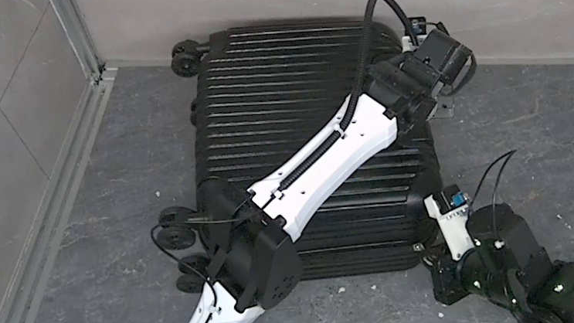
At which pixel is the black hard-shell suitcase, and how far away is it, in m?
(378, 220), 0.784 m
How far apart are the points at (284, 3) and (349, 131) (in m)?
0.595
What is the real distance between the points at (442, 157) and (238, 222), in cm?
55.7
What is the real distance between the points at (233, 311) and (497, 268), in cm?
30.4
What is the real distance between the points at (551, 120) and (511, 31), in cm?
21.1
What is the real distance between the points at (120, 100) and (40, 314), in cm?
44.7
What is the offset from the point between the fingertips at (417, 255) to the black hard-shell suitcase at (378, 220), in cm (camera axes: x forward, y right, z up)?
-5.6, -6.2, 6.3
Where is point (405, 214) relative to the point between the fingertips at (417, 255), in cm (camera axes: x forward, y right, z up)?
-5.4, -2.4, 7.1
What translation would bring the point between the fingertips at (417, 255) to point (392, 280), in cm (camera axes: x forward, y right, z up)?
8.3, -2.8, -6.3
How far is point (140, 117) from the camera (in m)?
1.145
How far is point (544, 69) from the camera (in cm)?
122.5
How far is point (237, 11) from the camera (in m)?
1.150
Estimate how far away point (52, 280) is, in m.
0.928
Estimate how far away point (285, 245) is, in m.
0.556
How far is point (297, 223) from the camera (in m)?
0.584
